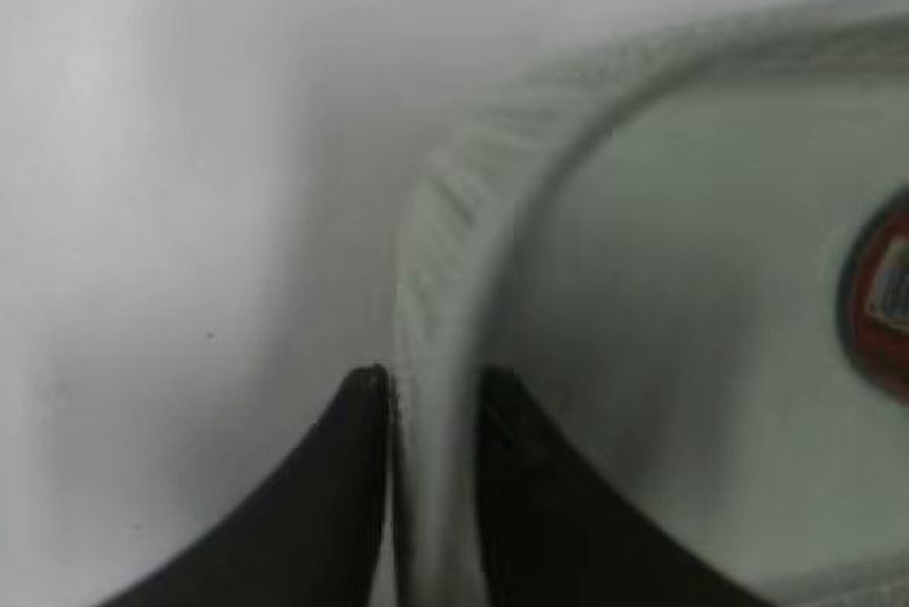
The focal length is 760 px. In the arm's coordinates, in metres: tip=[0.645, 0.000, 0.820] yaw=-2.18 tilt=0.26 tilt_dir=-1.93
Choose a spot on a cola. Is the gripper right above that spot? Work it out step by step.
Cola: pixel (881, 295)
Where the gripper would land: (383, 329)
Offset right in the image ≈ 0.113 m
Offset up in the image ≈ 0.002 m
Image right, in the arm's axes = (cos(yaw), sin(yaw)) = (cos(-2.18), sin(-2.18)) = (-0.572, -0.820)
Image up, in the arm's axes = (-sin(yaw), cos(yaw)) = (0.820, -0.572)
Move = offset right * image right + offset up * image up = 0.113 * (-0.572, -0.820) + 0.002 * (0.820, -0.572) = (-0.063, -0.094) m
New position = tip + move = (0.645, 0.000) + (-0.063, -0.094) = (0.582, -0.094) m
Length of the move = sqrt((-0.063)^2 + (-0.094)^2) = 0.113 m
Lined up (within 0.02 m)? 0.113 >= 0.02, so no
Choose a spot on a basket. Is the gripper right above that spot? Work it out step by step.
Basket: pixel (446, 250)
Where the gripper would land: (383, 329)
Offset right in the image ≈ 0.014 m
Offset up in the image ≈ 0.016 m
Image right, in the arm's axes = (cos(yaw), sin(yaw)) = (cos(-2.18), sin(-2.18)) = (-0.572, -0.820)
Image up, in the arm's axes = (-sin(yaw), cos(yaw)) = (0.820, -0.572)
Move = offset right * image right + offset up * image up = 0.014 * (-0.572, -0.820) + 0.016 * (0.820, -0.572) = (0.005, -0.021) m
New position = tip + move = (0.645, 0.000) + (0.005, -0.021) = (0.650, -0.021) m
Length of the move = sqrt(0.005^2 + (-0.021)^2) = 0.022 m
Lined up (within 0.02 m)? 0.022 >= 0.02, so no
